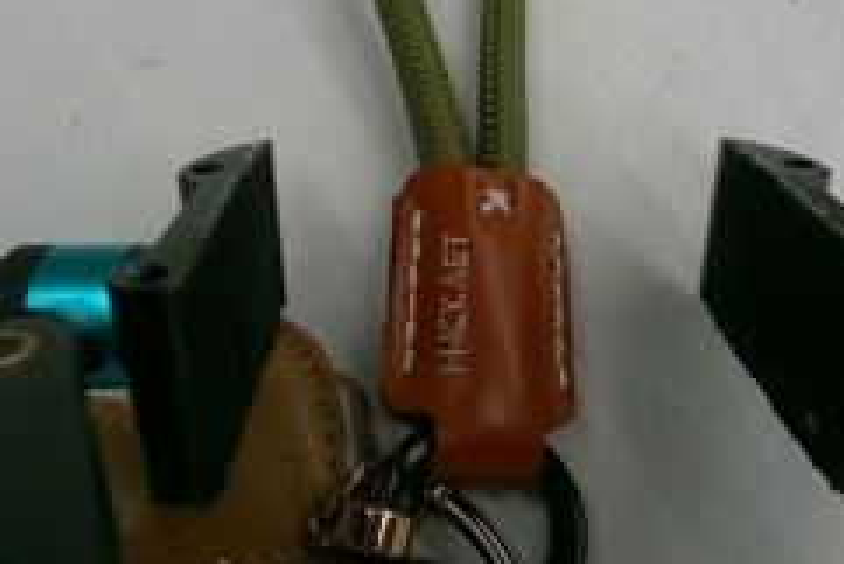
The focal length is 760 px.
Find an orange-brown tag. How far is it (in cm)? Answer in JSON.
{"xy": [478, 341], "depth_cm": 9.1}
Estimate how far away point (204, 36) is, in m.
0.122
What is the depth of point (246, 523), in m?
0.091
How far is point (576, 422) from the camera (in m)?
0.099
